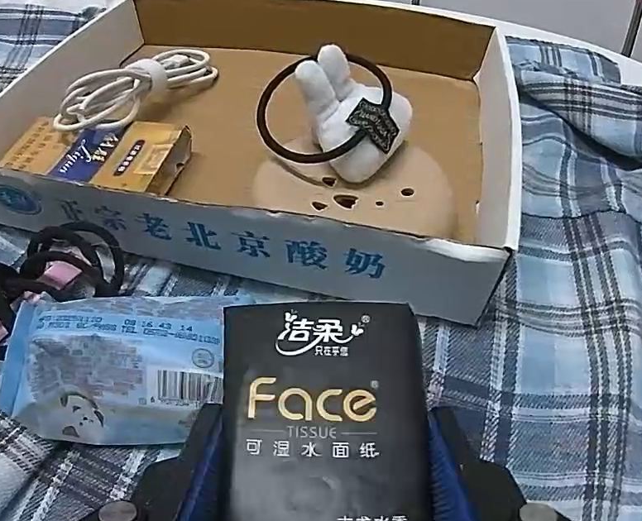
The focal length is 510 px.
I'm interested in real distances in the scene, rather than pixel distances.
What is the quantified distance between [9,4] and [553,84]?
1.269ft

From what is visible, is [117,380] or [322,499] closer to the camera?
[322,499]

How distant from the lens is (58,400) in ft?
0.42

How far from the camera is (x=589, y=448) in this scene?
13.7 cm

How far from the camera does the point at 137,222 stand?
6.86 inches

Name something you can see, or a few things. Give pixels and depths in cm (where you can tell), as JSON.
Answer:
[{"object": "yellow-blue pack", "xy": [112, 155], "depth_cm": 21.0}, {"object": "white cable", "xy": [133, 87]}, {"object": "cardboard box", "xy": [189, 230], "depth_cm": 17.0}, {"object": "black Face tissue pack", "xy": [323, 434], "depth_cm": 10.5}, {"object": "white plush hair tie", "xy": [347, 115]}, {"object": "blue tissue packet", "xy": [107, 368], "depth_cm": 12.8}]

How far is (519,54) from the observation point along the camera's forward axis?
329mm

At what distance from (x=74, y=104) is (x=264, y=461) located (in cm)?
20.0

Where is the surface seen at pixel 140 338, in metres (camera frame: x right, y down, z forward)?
(-0.049, 0.021, 0.131)

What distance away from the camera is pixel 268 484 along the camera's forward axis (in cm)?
9.8

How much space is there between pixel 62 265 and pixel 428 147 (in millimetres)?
175

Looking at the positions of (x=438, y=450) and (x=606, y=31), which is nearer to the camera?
(x=438, y=450)

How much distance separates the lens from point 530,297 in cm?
18.5

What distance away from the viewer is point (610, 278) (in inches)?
7.09

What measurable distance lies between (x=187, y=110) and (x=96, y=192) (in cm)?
11.5

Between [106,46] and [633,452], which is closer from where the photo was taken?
[633,452]

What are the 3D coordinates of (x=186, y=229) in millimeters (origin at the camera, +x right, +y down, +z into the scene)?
(-46, -11, 170)

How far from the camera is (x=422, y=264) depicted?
0.15 metres
